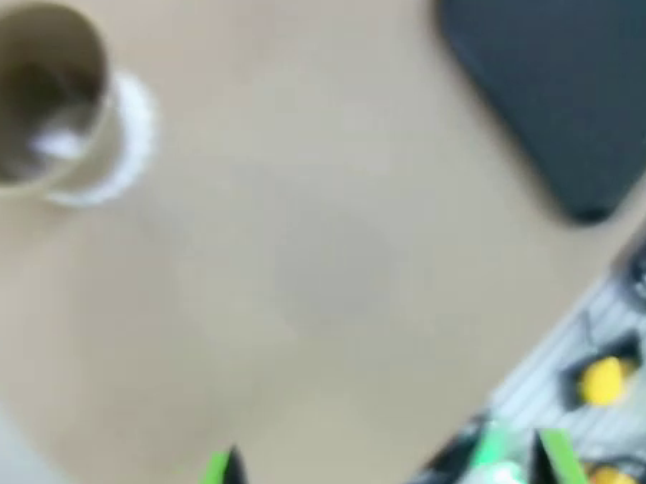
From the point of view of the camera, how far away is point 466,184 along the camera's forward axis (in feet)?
1.358

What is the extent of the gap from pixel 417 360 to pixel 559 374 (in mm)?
331

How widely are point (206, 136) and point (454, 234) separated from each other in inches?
8.17

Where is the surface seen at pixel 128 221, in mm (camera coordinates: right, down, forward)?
(-133, -15, 340)

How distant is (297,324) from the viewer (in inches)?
14.83

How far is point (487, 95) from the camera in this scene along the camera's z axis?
0.413 metres

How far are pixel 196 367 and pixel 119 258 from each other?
0.094 metres

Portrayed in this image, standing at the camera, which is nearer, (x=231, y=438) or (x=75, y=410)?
(x=75, y=410)

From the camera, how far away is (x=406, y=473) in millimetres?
406

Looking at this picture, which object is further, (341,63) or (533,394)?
(533,394)

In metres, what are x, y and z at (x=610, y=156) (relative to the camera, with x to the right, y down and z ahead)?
(0.284, -0.089, 0.459)

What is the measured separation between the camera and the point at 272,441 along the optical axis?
372mm

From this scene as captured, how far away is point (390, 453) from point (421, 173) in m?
0.228

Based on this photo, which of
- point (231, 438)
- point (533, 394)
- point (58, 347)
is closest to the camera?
point (58, 347)

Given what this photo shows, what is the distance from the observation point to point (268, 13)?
363mm

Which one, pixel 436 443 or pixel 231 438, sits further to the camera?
pixel 436 443

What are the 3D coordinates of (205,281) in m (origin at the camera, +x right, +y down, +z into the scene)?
(-0.082, 0.027, 0.357)

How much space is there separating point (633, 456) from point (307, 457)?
0.622 metres

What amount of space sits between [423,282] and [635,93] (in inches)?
12.65

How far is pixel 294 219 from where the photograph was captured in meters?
0.374

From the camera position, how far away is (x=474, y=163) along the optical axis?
416 mm

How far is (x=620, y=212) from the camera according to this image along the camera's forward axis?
463 millimetres

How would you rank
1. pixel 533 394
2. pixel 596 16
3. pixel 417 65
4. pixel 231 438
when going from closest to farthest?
1. pixel 231 438
2. pixel 417 65
3. pixel 596 16
4. pixel 533 394
